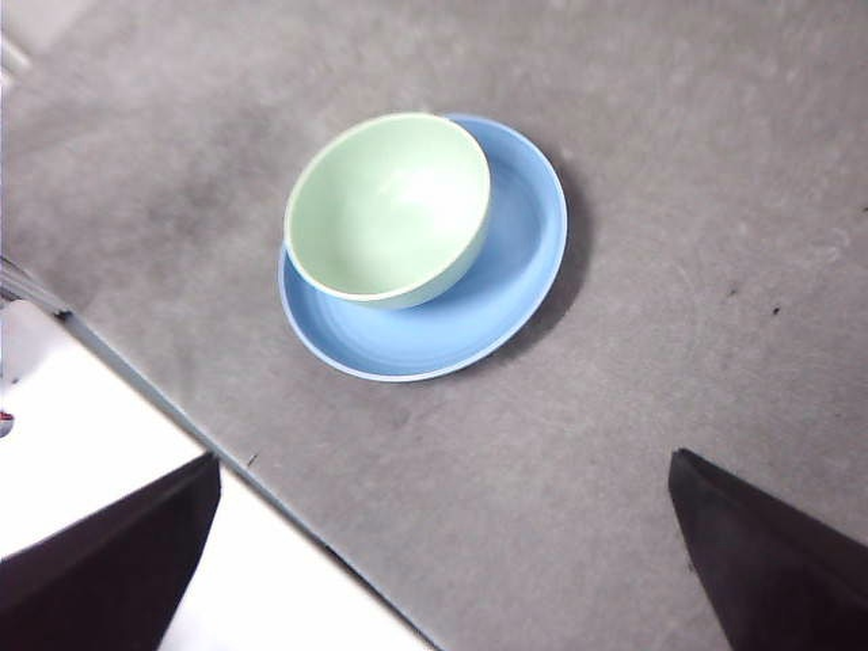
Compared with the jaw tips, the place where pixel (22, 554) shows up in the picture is lower.
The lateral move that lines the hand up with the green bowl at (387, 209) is 4 cm left.
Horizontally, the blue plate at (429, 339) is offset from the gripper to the left.
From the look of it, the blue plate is 39 cm from the camera.
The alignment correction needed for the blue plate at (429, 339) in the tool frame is 1 cm left and 8 cm down.
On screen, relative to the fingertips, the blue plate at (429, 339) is higher.
